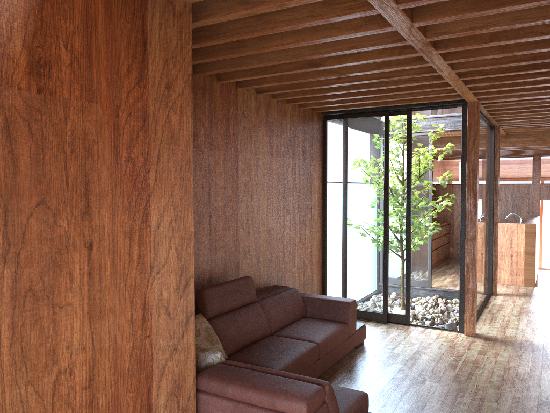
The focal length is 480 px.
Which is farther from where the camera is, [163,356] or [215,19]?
[215,19]

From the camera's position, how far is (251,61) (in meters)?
3.24

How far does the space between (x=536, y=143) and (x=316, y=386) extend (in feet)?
21.7

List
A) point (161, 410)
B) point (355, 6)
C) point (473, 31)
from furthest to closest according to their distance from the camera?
point (473, 31) → point (355, 6) → point (161, 410)

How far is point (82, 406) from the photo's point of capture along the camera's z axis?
170 centimetres

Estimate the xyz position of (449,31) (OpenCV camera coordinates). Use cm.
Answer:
(91, -97, 260)

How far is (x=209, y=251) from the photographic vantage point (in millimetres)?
3673

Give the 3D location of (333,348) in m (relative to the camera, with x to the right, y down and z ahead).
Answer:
(0.41, 1.11, 3.80)

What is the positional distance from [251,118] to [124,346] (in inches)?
104

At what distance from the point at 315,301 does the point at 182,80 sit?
268 cm

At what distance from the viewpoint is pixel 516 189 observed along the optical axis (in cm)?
933

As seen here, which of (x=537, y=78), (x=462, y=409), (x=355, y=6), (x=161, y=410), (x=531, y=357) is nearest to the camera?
(x=161, y=410)

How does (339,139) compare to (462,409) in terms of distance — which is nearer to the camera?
(462,409)

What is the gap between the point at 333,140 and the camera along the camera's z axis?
538 centimetres

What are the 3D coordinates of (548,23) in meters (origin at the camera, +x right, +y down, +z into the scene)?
(1.46, -1.01, 2.61)

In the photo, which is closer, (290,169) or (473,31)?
(473,31)

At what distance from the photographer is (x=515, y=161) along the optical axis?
937 cm

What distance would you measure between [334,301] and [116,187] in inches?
109

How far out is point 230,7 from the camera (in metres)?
2.30

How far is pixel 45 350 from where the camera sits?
5.17 feet

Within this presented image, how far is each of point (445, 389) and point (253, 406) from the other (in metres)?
1.89

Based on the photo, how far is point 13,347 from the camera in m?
1.48

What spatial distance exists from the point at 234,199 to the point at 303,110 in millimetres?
1542
